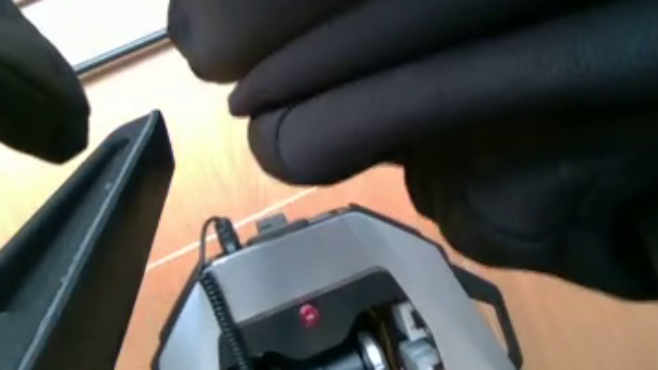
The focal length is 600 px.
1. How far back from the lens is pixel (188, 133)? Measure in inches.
The camera is 43 inches from pixel (188, 133).
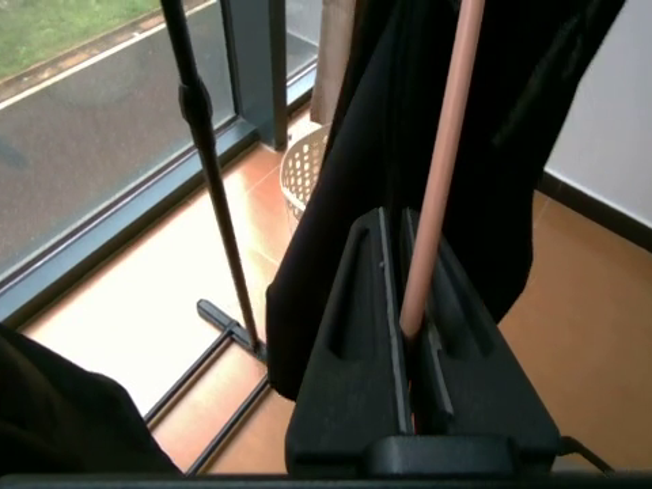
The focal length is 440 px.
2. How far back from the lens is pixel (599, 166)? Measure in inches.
The camera is 53 inches from pixel (599, 166).
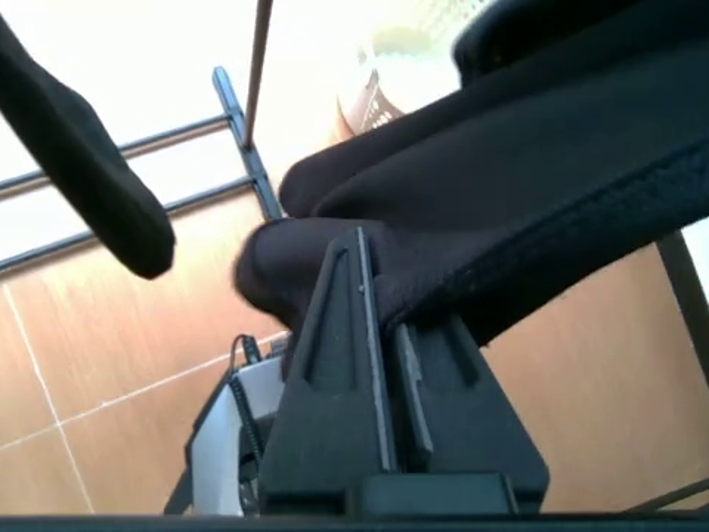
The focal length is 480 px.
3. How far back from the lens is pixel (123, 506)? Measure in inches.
The camera is 41 inches from pixel (123, 506).
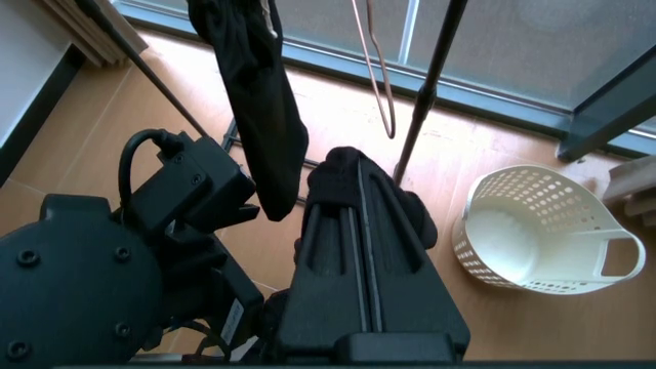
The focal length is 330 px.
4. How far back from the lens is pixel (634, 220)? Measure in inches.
The camera is 49 inches from pixel (634, 220).
